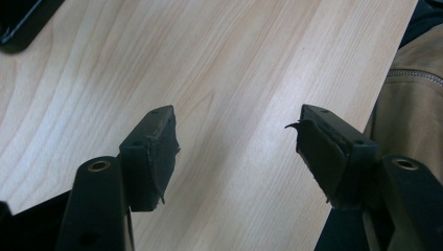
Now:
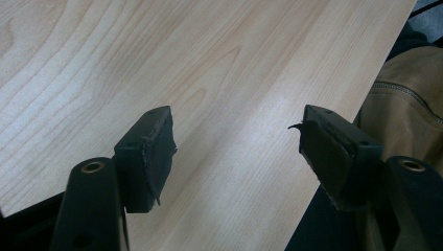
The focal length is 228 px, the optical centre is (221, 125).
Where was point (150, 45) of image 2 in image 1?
[113, 110]
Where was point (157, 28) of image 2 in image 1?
[117, 89]
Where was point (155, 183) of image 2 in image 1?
on the gripper
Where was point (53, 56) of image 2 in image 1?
[10, 144]
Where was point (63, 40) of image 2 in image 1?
[17, 123]
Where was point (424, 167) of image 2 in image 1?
on the gripper
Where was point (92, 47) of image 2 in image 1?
[50, 125]
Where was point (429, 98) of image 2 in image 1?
out of view
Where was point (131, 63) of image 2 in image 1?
[94, 134]
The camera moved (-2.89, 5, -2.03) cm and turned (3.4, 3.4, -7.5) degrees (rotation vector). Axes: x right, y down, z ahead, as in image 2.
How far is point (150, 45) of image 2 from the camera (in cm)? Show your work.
Same point in image 1: (113, 110)
Lens distortion: small
Corrected for the turn = (113, 110) rotated by (-3.4, -3.4, 7.5) degrees = (99, 108)
Disparity in y = 108 - 45 = 63 px
Pixels from centre = 108 - 125 = -17 px
Depth = (focal length * move down - pixels from centre * move ahead) / disparity = (228 * 5 - (-17) * (-2.03)) / 63 = (1140 - 34.51) / 63 = 1105.49 / 63 = 17.5 cm
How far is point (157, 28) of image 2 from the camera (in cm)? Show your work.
Same point in image 1: (117, 89)
Lens distortion: small
Corrected for the turn = (117, 89) rotated by (-3.4, -3.4, 7.5) degrees = (106, 88)
Disparity in y = 88 - 28 = 60 px
Pixels from centre = 88 - 125 = -37 px
Depth = (focal length * move down - pixels from centre * move ahead) / disparity = (228 * 5 - (-37) * (-2.03)) / 60 = (1140 - 75.11) / 60 = 1064.89 / 60 = 17.7 cm
